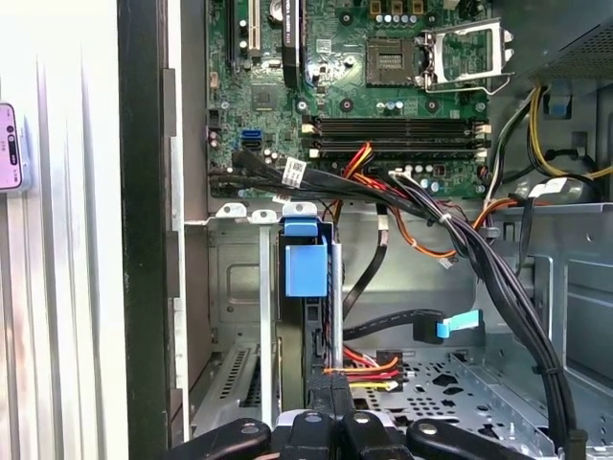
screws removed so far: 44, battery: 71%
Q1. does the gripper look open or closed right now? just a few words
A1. it looks closed

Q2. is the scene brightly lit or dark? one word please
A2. bright

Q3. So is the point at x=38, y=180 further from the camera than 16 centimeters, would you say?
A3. yes

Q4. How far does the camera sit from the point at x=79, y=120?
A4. ~33.8 centimeters

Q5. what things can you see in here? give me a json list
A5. ["computer case", "green circuit board", "cpu socket", "memory slots", "black cables", "colored wires", "blue plastic latch", "phone", "black gripper"]

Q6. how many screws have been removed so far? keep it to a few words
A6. 44 screws

